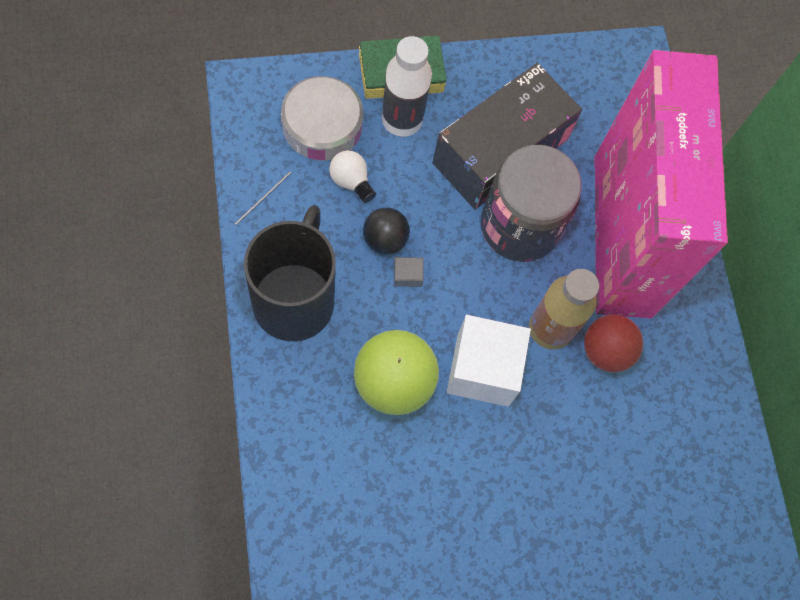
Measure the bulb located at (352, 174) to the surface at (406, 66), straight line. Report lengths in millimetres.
I'd say 125 mm.

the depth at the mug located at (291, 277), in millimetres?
Depth: 1012 mm.

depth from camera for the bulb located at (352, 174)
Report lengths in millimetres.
I'd say 1022 mm.

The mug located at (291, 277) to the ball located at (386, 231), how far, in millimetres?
It comes to 108 mm.

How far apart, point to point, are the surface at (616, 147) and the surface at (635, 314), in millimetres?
~169 mm

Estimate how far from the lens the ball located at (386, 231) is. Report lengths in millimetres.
Roughly 991 mm.

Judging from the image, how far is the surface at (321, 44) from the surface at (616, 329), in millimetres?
Close to 1166 mm.

